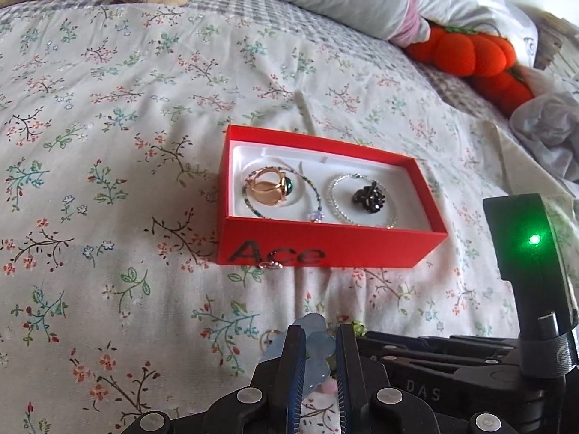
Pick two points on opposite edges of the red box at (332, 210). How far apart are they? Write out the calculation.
Actual size ≈ 10.9 cm
Opposite edges: (330, 267), (336, 140)
Size in the image = √((336 − 330)² + (267 − 140)²) = 127 px
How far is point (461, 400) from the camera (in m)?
0.107
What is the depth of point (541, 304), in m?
0.103
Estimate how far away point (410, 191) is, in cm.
28.6
